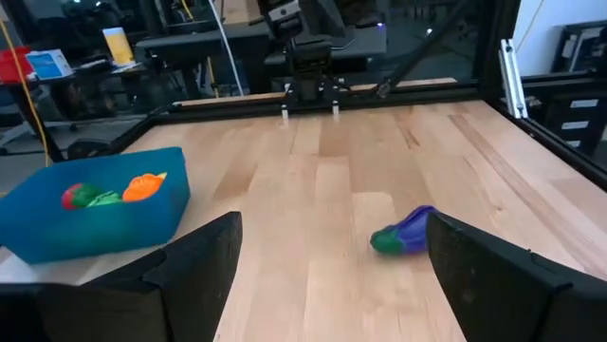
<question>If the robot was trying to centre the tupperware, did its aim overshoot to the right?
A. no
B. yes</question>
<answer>B</answer>
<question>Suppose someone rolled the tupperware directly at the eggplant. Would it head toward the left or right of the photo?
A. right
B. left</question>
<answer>A</answer>
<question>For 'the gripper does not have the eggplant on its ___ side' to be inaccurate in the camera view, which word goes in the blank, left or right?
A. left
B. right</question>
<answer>B</answer>
